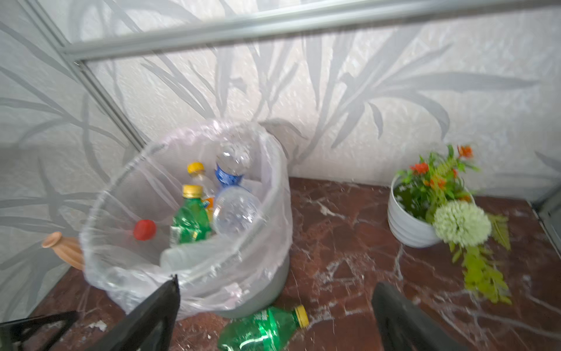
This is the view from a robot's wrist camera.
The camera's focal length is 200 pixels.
### Which way should I slide the picture under the crop box to centre the white ribbed flower pot at (x=413, y=232), left or right?
A: right
B: left
B

### To push the white ribbed flower pot at (x=413, y=232) off the nearer of the photo's left and right edges, which side of it do I poke, right or left?
A: left
B: right
A

